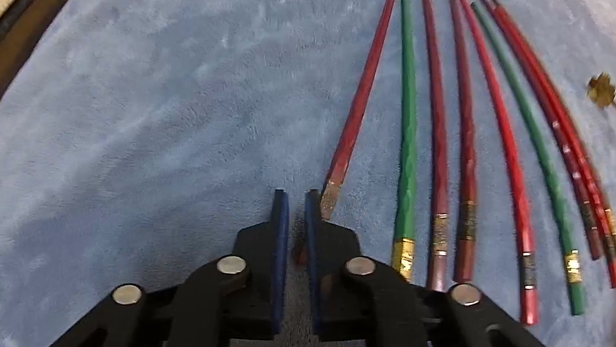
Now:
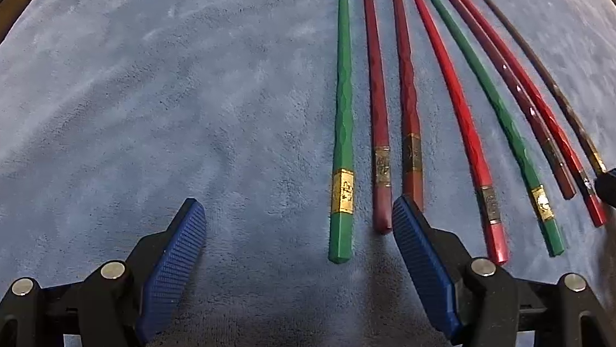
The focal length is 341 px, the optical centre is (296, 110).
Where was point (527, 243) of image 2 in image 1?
[554, 305]
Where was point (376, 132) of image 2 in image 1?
[436, 197]
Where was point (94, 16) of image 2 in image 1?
[137, 37]
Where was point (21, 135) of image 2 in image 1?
[61, 174]
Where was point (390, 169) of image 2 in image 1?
[447, 236]
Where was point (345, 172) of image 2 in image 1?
[407, 241]
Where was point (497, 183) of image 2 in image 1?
[538, 248]
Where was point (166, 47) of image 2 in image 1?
[222, 85]
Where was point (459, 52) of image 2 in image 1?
[516, 106]
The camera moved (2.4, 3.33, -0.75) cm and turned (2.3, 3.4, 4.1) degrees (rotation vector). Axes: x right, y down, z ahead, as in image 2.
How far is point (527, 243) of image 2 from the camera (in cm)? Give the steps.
Same point in image 1: (554, 305)
Lens distortion: too large to triangulate
Depth by eye ≈ 13.3 cm
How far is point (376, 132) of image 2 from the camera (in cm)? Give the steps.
Same point in image 1: (436, 197)
Lens distortion: too large to triangulate
Depth by eye ≈ 16.1 cm
